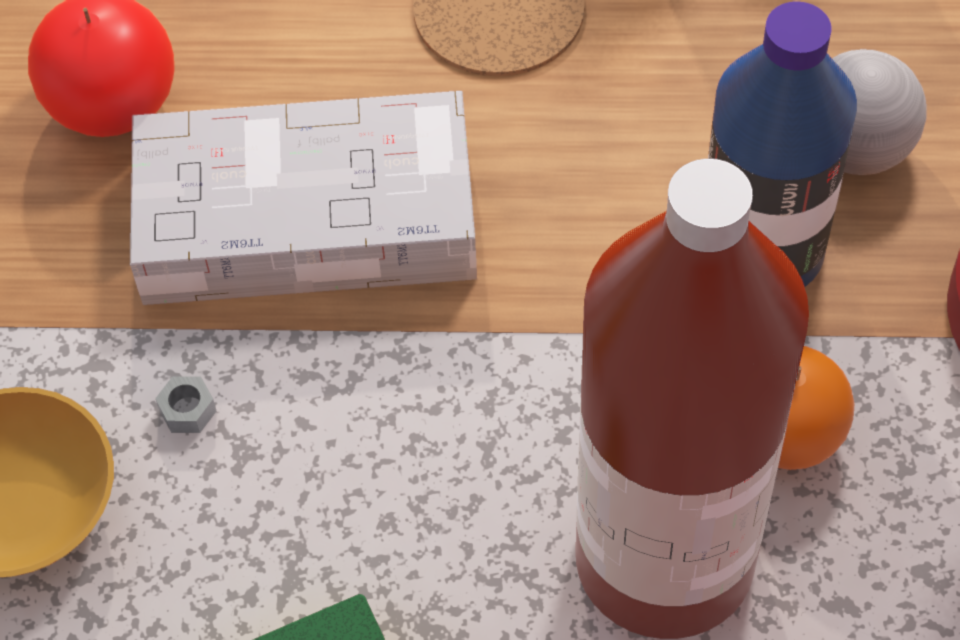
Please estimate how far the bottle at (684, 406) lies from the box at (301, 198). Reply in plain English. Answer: Around 34.6 centimeters, point to point.
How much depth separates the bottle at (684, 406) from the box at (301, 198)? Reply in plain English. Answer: The box at (301, 198) is farther by 28.5 centimeters.
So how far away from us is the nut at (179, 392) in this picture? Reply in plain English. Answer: I'd estimate 104.6 centimeters.
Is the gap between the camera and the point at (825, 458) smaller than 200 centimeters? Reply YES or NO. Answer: YES
